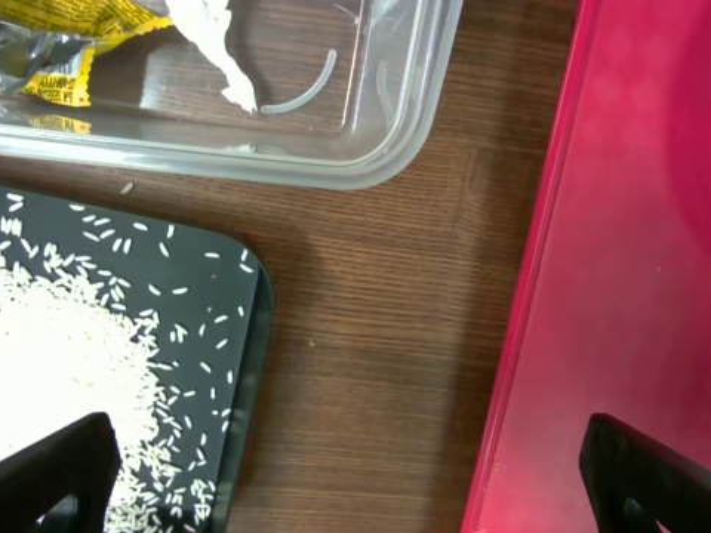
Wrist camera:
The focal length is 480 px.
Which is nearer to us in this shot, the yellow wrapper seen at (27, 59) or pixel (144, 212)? the yellow wrapper seen at (27, 59)
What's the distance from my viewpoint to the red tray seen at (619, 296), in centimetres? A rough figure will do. 23 cm
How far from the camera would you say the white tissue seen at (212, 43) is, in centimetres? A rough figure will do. 19 cm
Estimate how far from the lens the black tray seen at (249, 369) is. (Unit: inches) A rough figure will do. 9 in
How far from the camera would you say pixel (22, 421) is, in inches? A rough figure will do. 9 in
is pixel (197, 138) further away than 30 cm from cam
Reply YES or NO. NO
